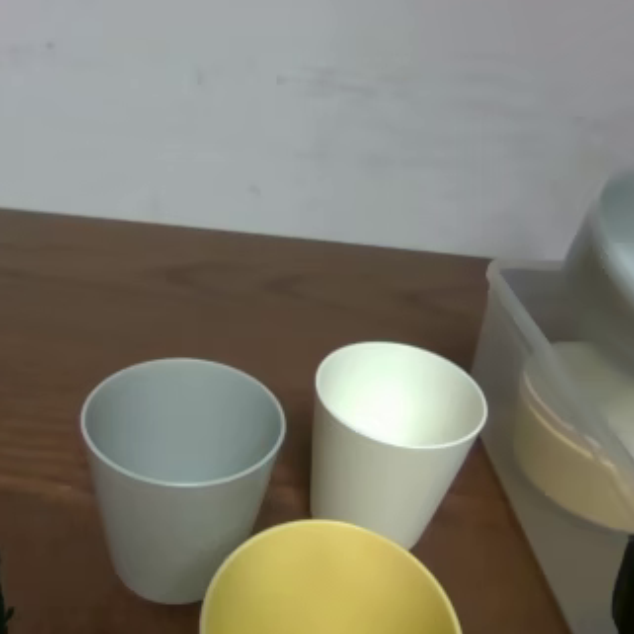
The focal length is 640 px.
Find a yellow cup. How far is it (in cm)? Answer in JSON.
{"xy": [328, 623], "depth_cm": 22.6}
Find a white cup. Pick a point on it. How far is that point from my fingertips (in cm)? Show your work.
Where the fingertips would meet: at (291, 574), depth ≈ 9.5 cm
White cup: at (399, 407), depth ≈ 32.2 cm
Forward = object depth − fingertip depth = 32.2 − 9.5 = 22.7 cm
Right of the fingertips ≈ 5.2 cm
Down from the fingertips ≈ -0.3 cm
Total distance = √(forward² + right² + down²) = √(22.7² + 5.2² + (-0.3)²) = 23.3 cm
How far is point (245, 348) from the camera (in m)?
0.446
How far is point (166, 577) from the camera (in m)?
0.259
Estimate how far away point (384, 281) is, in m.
0.561
